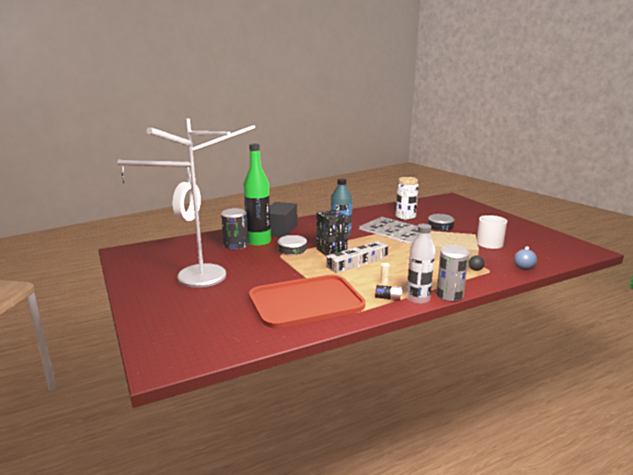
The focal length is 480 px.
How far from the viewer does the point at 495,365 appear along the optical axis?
207.2 cm

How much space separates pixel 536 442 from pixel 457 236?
2.696 feet

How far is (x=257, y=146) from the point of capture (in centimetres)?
140.4

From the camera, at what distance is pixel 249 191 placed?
4.687ft

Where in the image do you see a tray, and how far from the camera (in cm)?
(306, 301), 115.1 cm

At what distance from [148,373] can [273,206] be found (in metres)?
0.797

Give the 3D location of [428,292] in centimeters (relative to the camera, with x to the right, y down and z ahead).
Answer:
(26.7, 13.0, 114.8)

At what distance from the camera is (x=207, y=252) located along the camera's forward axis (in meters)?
1.429

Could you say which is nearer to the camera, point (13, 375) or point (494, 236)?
point (494, 236)

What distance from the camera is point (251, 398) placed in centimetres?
187.5

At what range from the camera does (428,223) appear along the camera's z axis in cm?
162.6

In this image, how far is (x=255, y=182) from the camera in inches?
55.89

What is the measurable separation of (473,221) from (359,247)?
1.785 feet

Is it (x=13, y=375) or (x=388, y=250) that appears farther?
(x=13, y=375)

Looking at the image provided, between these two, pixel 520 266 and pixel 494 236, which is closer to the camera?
pixel 520 266

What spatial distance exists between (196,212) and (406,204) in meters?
0.777

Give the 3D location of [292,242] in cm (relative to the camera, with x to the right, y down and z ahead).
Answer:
(-7.1, 1.6, 141.0)

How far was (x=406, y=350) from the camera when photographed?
7.124ft

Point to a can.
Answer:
[292, 245]
